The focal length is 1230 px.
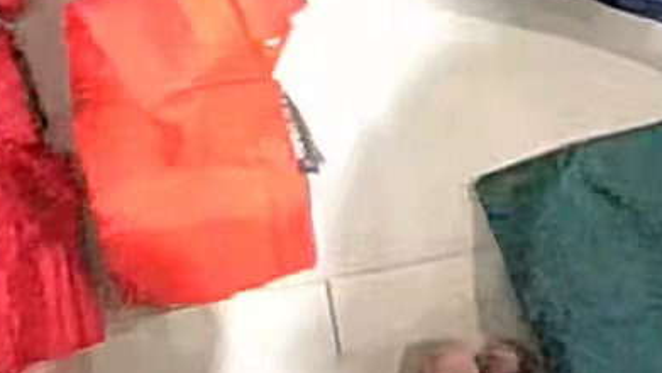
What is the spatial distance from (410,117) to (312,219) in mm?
70

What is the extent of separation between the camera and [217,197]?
1.886 ft

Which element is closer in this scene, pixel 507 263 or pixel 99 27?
pixel 99 27

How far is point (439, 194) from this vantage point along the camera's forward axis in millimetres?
610

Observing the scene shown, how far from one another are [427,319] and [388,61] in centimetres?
12.9

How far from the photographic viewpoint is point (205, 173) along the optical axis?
1.874 feet

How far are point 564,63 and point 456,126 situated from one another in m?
0.062

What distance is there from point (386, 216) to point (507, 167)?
0.212 ft

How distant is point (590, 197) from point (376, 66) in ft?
0.411

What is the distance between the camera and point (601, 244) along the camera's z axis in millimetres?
613

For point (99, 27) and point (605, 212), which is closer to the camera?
point (99, 27)

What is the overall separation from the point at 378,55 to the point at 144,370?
19.0 centimetres

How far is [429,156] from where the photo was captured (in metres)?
0.607

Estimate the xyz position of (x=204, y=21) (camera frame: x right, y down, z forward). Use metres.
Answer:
(-0.058, -0.076, 0.564)

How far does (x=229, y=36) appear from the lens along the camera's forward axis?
568 mm

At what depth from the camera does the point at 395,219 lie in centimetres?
61.0

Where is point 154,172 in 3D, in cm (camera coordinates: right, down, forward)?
(-8.0, -0.7, 56.4)

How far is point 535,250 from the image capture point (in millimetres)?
610

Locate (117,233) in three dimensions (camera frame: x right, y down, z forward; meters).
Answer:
(-0.097, 0.021, 0.566)

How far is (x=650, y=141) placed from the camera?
611 millimetres
